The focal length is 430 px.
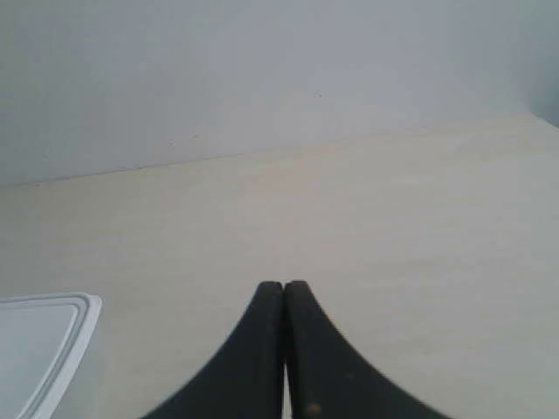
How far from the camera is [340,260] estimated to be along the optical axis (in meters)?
0.447

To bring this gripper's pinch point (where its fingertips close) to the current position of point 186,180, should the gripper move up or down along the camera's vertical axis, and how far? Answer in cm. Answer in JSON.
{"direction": "up", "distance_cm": 5.3}

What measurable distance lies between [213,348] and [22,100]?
0.524 meters

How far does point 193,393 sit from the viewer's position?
0.067m

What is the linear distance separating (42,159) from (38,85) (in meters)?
0.128

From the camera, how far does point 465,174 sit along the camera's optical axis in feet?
1.874

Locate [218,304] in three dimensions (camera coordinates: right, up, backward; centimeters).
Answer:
(-5.7, -10.7, -41.3)

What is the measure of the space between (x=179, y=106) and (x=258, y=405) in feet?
2.158

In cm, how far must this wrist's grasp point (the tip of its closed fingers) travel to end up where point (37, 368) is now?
25.0

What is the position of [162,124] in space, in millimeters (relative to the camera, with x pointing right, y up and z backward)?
(-185, 110, -694)

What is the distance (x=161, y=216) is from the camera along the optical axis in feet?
1.883

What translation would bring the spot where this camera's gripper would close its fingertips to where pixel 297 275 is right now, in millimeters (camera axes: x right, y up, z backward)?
(18, -50, -315)

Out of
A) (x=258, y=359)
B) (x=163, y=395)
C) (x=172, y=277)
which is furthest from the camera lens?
(x=172, y=277)

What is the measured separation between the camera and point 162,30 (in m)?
0.618

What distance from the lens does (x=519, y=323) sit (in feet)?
1.147

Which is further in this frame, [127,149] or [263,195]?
[127,149]

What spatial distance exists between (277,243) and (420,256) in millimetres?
154

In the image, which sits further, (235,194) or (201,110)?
(201,110)

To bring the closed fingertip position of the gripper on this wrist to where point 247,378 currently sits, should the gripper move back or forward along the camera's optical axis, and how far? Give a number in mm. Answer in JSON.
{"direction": "back", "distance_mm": 48}

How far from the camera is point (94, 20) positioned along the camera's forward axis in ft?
1.992

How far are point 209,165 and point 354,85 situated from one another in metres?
0.263

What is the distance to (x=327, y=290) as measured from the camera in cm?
41.0

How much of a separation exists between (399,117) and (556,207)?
28.7 cm

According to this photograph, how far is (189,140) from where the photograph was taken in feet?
2.334

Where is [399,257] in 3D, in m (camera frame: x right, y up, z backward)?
(0.124, -0.065, -0.440)

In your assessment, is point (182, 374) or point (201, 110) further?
point (201, 110)

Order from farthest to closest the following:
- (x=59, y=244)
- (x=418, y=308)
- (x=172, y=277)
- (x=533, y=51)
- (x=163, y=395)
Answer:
(x=533, y=51)
(x=59, y=244)
(x=172, y=277)
(x=418, y=308)
(x=163, y=395)
